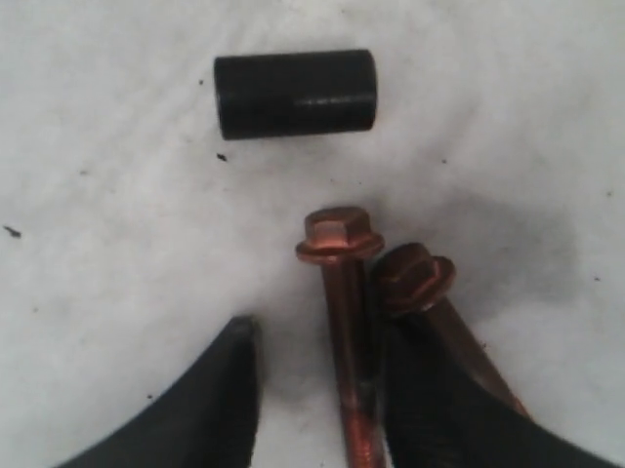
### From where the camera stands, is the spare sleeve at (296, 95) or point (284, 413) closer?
spare sleeve at (296, 95)

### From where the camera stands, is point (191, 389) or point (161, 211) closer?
point (191, 389)

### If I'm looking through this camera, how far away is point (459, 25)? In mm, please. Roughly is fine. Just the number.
118

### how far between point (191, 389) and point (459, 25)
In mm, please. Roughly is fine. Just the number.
102

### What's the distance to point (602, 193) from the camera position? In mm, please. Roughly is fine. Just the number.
126

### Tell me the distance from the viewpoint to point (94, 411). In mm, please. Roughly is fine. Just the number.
120

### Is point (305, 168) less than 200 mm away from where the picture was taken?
Yes

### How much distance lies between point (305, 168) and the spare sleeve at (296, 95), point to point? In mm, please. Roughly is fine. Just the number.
22

